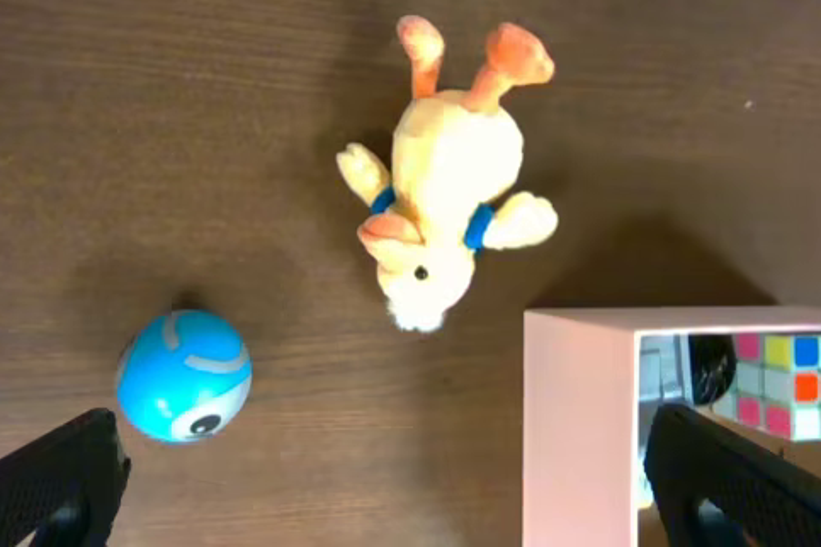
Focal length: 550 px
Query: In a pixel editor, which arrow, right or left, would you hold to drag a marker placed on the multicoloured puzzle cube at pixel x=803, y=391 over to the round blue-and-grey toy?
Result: Left
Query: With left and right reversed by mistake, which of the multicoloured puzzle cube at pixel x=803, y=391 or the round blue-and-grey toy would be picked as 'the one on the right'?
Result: The round blue-and-grey toy
